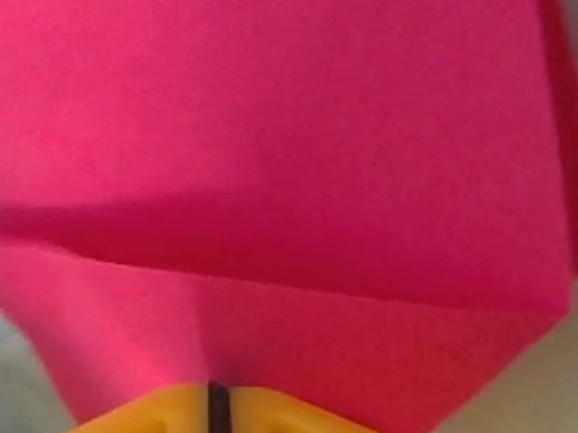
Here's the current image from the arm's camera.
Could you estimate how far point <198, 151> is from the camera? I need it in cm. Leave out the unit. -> 8.4
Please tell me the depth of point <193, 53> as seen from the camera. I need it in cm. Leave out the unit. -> 7.6
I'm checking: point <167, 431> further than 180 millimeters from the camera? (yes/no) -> no
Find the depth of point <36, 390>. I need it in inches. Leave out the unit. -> 5.9
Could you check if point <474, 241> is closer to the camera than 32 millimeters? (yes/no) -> no
